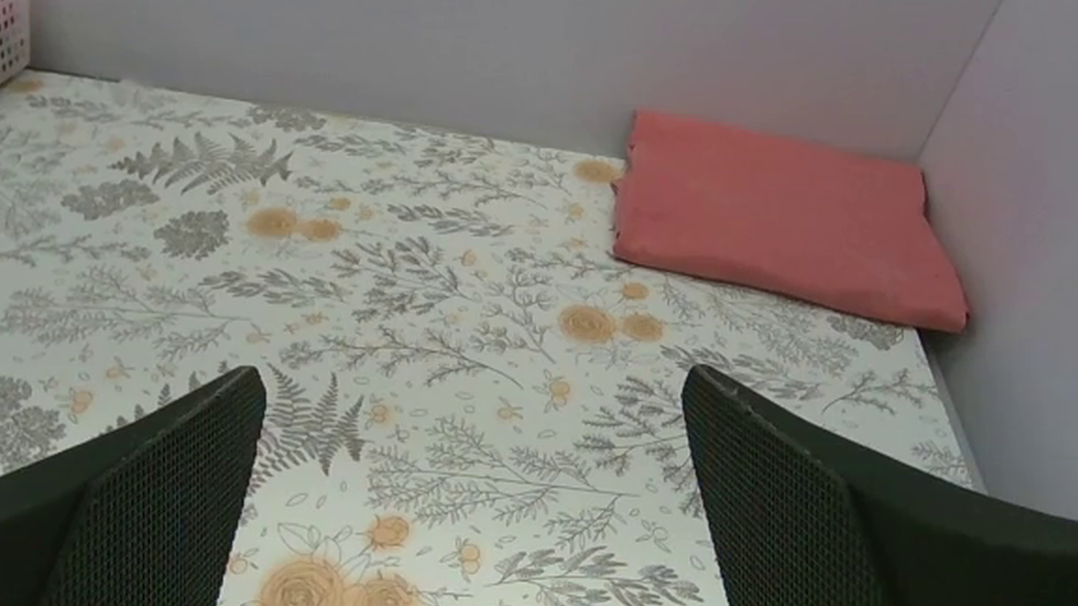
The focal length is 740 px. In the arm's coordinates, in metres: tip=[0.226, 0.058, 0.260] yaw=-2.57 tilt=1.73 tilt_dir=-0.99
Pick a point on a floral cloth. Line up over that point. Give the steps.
Floral cloth: pixel (475, 546)
Spot straight below the gripper: below the picture
Error right in the picture ≈ 0.013 m
Error up in the picture ≈ 0.107 m
Picture right, in the arm's axes = (cos(yaw), sin(yaw)) = (cos(-2.57), sin(-2.57)) = (-0.841, -0.541)
Picture up, in the arm's axes = (-sin(yaw), cos(yaw)) = (0.541, -0.841)
Move = error right * picture right + error up * picture up = 0.013 * (-0.841, -0.541) + 0.107 * (0.541, -0.841) = (0.047, -0.097) m
Goal = tip + move = (0.226, 0.058) + (0.047, -0.097) = (0.273, -0.039) m
Distance to move = sqrt(0.047^2 + (-0.097)^2) = 0.108 m
Lined up already (within 0.02 m)? 0.108 >= 0.02, so no
